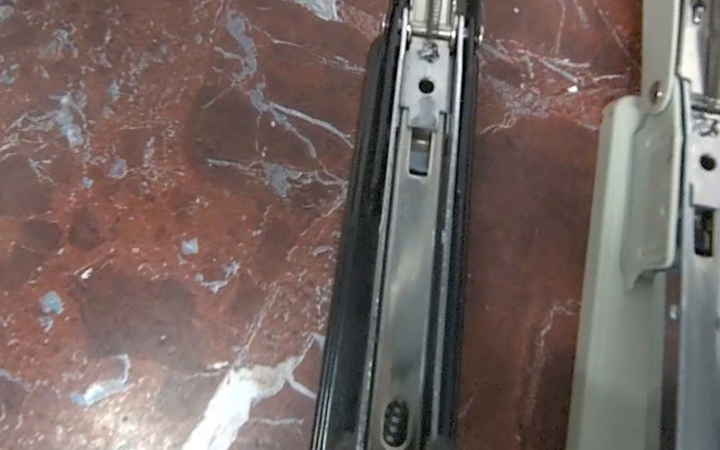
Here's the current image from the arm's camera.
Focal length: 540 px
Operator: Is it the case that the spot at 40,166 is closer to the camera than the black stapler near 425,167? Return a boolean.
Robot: False
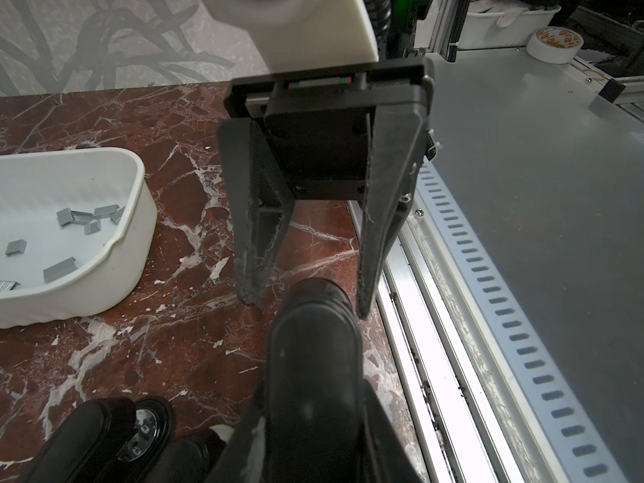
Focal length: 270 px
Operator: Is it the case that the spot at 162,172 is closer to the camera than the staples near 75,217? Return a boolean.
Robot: False
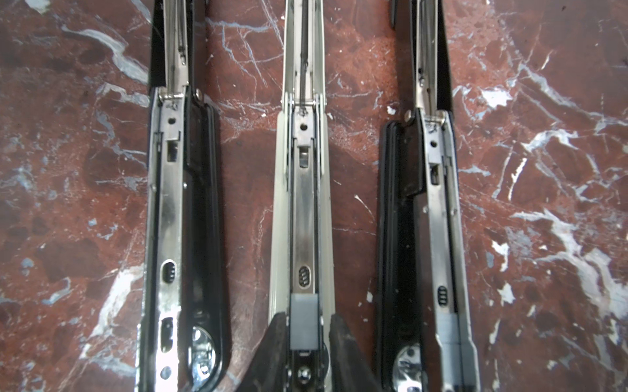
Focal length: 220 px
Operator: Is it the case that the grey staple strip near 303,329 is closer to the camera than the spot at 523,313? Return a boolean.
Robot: True
